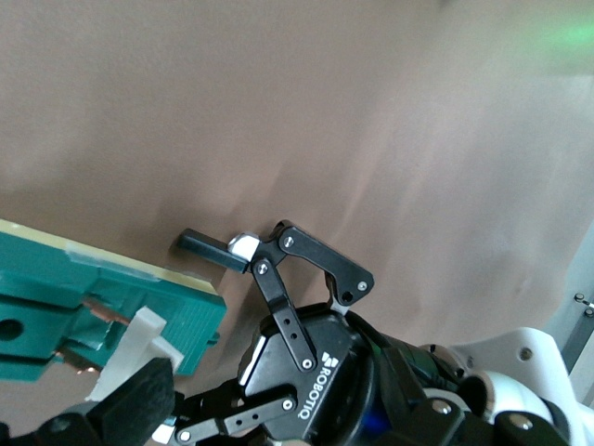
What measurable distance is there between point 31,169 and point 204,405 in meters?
0.144

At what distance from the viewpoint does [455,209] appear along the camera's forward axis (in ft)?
1.064

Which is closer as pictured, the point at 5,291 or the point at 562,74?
the point at 5,291

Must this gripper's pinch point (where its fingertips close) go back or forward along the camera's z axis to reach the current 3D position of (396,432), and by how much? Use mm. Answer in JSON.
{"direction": "back", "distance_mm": 75}

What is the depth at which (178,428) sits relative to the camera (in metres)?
0.184

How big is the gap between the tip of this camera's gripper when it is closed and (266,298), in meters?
0.030

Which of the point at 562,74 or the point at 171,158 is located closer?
the point at 171,158

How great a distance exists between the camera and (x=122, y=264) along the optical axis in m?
0.171

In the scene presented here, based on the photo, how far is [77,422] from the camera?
0.100 meters

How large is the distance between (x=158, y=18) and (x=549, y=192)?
1.439 feet

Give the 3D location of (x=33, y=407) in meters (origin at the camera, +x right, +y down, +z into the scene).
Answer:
(-0.136, 0.094, 0.182)

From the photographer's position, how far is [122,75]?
0.159 metres

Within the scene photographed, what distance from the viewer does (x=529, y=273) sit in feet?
1.470

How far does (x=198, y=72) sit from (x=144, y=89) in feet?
0.089

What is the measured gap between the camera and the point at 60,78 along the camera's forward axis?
14.8 centimetres

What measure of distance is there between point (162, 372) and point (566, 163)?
47.2 centimetres

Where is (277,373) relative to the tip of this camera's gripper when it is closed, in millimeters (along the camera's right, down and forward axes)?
(0, 20, 27)

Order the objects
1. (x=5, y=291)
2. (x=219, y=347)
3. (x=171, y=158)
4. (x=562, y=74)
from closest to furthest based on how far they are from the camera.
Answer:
1. (x=5, y=291)
2. (x=171, y=158)
3. (x=219, y=347)
4. (x=562, y=74)

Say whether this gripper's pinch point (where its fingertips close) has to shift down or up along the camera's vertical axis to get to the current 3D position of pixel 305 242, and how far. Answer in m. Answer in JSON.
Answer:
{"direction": "up", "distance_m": 0.050}

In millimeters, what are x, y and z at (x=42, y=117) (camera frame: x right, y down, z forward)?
(-107, -45, 148)

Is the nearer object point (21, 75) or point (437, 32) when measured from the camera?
point (21, 75)

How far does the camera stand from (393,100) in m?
0.246

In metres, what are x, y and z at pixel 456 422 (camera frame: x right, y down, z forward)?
(0.043, 0.054, 0.097)

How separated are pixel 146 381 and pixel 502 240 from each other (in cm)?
38.0

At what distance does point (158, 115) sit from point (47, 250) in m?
0.077

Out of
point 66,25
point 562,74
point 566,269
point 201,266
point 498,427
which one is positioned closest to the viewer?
point 498,427

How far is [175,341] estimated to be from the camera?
17.8 cm
